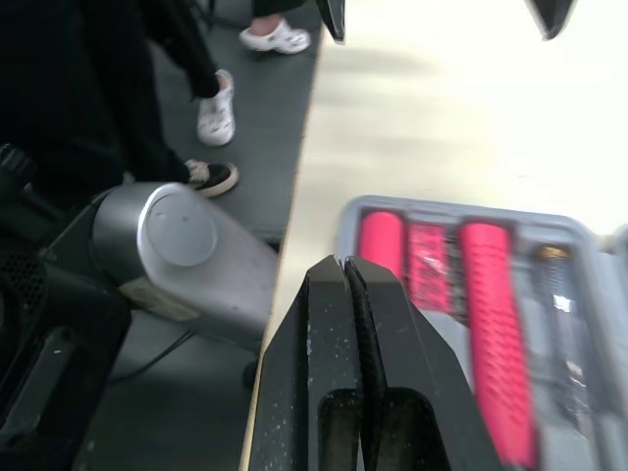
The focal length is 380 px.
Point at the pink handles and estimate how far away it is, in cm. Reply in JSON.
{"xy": [492, 315], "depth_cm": 15.7}
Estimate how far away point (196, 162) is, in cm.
102.5
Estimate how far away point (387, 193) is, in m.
0.219
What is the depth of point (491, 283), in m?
0.165
